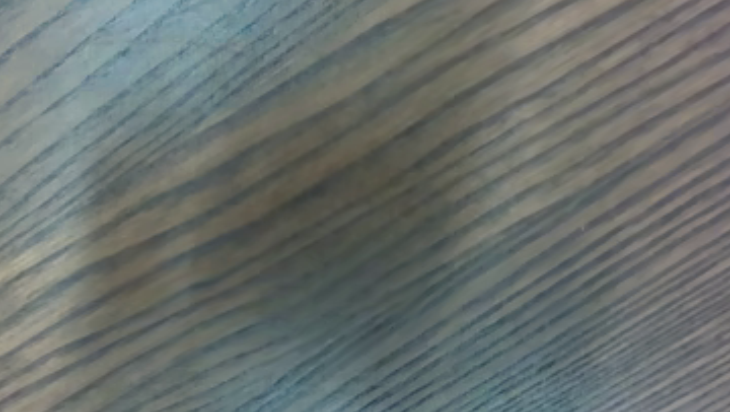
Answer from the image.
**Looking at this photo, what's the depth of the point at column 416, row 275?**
19.0 centimetres

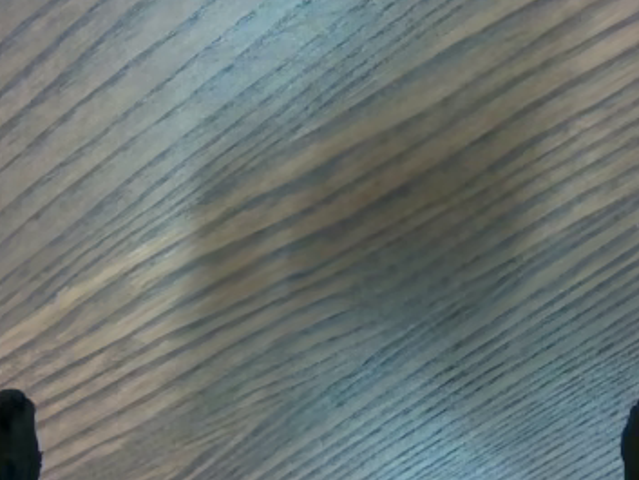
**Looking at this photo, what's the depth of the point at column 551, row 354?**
19.0 centimetres

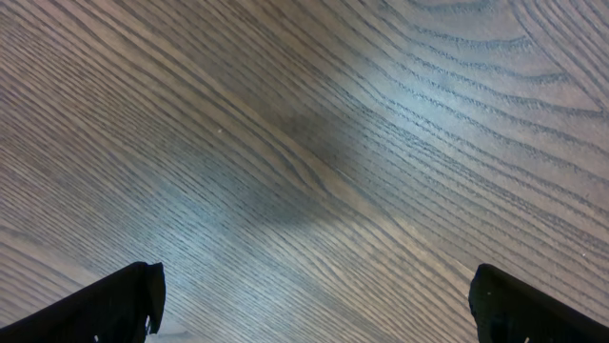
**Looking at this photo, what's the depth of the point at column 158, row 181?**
19.3 centimetres

